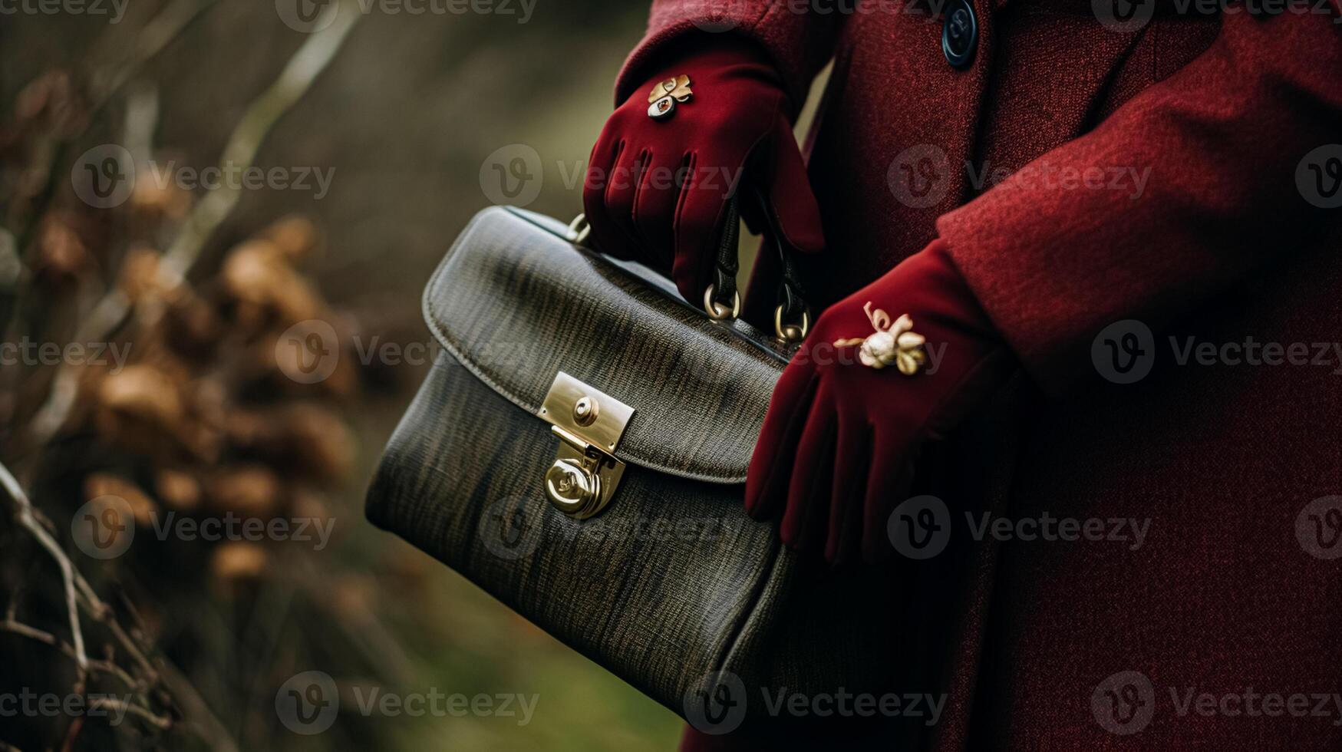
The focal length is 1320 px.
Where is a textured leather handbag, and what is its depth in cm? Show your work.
Position in the image: (616, 473)
Opposite edges: (435, 275), (818, 690)
Size in the image = √((818 − 435)² + (690 − 275)²) = 565 px
True size ≈ 30.6 cm
Depth = focal length × true size / size in the image = 1320 × 30.6 / 565 = 71.5 cm
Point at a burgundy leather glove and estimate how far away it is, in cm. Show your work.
Position in the image: (870, 404)
Opposite edges: (784, 542), (958, 273)
Size in the image = √((958 − 784)² + (542 − 273)²) = 320 px
True size ≈ 14.7 cm
Depth = focal length × true size / size in the image = 1320 × 14.7 / 320 = 60.6 cm
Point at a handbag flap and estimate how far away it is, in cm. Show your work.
Position in the image: (603, 341)
Opposite edges: (444, 258), (761, 424)
Size in the image = √((761 − 444)² + (424 − 258)²) = 358 px
True size ≈ 20.0 cm
Depth = focal length × true size / size in the image = 1320 × 20.0 / 358 = 73.7 cm
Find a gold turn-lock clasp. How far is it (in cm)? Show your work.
Position in the image: (582, 446)
Opposite edges: (581, 381), (584, 519)
Size in the image = √((584 − 581)² + (519 − 381)²) = 138 px
True size ≈ 7.5 cm
Depth = focal length × true size / size in the image = 1320 × 7.5 / 138 = 71.7 cm
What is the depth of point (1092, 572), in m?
0.631
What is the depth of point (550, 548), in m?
0.727
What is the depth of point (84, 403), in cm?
107.7
